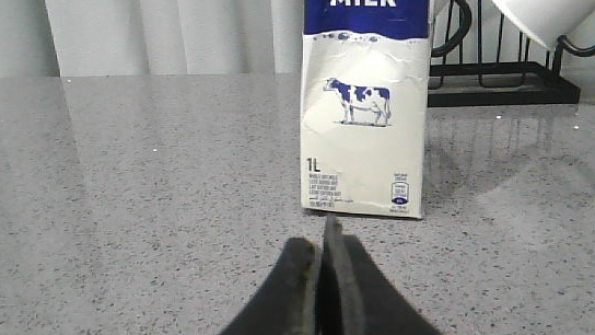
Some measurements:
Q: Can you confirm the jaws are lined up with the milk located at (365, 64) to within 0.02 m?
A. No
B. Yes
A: A. No
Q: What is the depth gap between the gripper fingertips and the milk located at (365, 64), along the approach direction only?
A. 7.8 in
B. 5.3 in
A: A. 7.8 in
